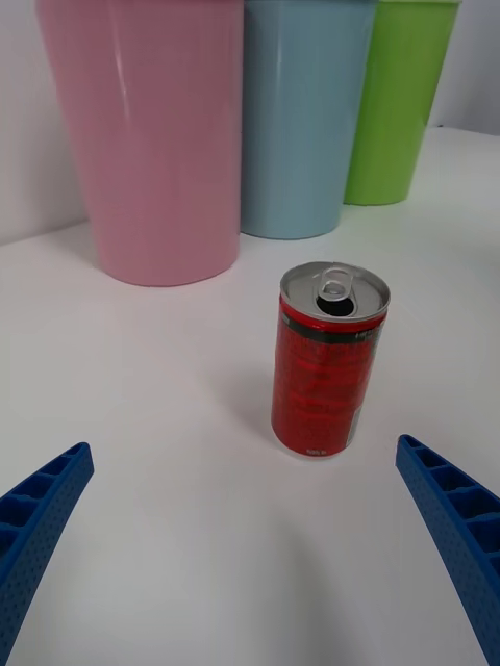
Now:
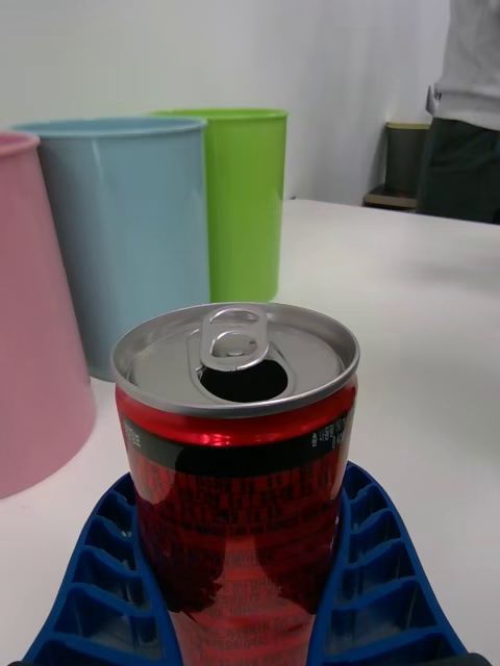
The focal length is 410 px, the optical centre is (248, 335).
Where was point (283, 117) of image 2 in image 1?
[455, 4]
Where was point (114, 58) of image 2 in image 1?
out of view
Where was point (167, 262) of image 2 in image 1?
[318, 131]
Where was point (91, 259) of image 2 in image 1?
[257, 119]
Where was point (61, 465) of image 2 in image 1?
[209, 279]
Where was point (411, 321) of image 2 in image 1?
out of view
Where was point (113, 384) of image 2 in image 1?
[250, 240]
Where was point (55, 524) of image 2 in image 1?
[204, 310]
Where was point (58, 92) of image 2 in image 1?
out of view
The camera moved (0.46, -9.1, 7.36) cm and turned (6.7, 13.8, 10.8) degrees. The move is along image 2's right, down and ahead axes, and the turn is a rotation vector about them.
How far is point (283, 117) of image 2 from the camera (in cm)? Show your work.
Same point in image 1: (455, 4)
Lens distortion: small
Without the rotation = (455, 4) rotated by (-6.7, -13.8, -10.8) degrees = (281, 76)
Shift in y = 76 - 117 = -41 px
Pixels from centre = 76 - 335 = -259 px
Depth = (focal length · move down - pixels from centre · move ahead) / shift = (410 · (-9.1) - (-259) · 7.36) / (-41) = (-3731 - (-1906.24)) / (-41) = -1824.76 / (-41) = 44.5 cm
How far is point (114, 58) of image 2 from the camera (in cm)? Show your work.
Same point in image 1: out of view, so can't triangulate
Depth by eye ≈ 49.8 cm
